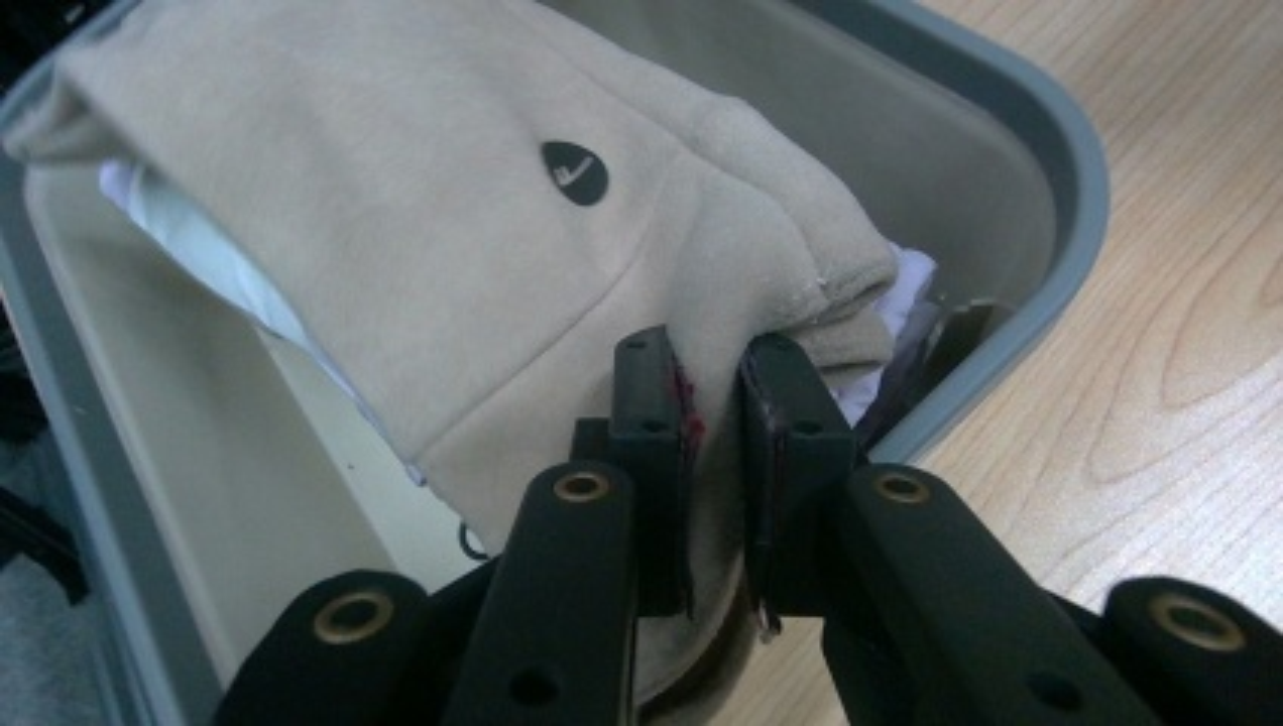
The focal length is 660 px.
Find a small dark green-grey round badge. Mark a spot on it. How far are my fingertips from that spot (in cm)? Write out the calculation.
Where the fingertips would meet: pixel (697, 407), depth ≈ 11.4 cm
Small dark green-grey round badge: pixel (576, 167), depth ≈ 12.9 cm
Ahead = object depth - fingertip depth = 12.9 - 11.4 = 1.5 cm
Right of the fingertips ≈ -2.2 cm
Down from the fingertips ≈ -4.6 cm
Distance = √(ahead² + right² + down²) = √(1.5² + (-2.2)² + (-4.6)²) = 5.3 cm
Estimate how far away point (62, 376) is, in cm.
16.0
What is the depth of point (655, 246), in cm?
11.7
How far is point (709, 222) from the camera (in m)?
0.11
